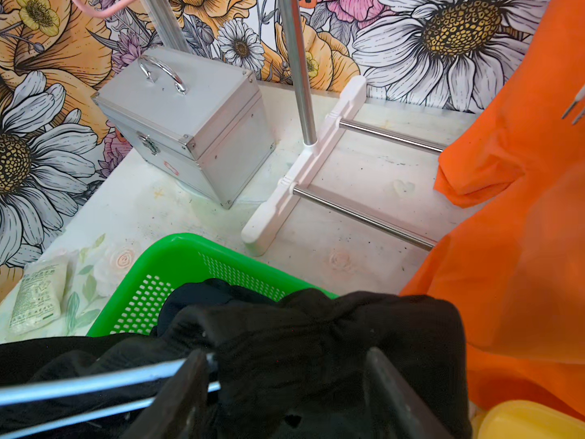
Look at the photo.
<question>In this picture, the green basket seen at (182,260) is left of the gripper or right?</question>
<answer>Left</answer>
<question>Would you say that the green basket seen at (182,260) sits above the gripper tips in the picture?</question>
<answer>Yes</answer>
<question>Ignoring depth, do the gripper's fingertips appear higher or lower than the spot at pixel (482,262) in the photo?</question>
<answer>Lower</answer>
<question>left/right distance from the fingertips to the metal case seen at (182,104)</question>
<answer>Left by 0.158 meters</answer>
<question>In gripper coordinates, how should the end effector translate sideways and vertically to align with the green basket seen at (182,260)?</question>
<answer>Left by 0.149 meters and down by 0.151 meters</answer>
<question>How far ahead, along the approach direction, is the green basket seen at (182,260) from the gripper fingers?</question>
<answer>0.254 meters</answer>
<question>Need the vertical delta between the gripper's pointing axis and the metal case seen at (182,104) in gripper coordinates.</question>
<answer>Up by 0.032 meters</answer>
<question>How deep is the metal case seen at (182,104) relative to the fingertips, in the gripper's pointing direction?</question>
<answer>0.368 meters</answer>
